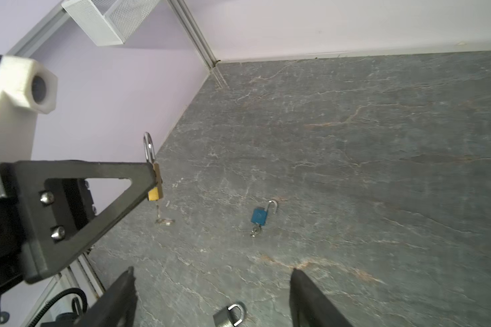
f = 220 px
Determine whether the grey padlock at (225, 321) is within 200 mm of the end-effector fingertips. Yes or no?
No
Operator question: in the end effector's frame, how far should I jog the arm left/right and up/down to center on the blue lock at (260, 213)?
9.4 cm to the right and 19.0 cm down
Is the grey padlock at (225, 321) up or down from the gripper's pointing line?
Down
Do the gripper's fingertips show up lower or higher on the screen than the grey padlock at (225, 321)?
Higher
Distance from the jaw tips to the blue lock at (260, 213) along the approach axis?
Roughly 26.3 cm
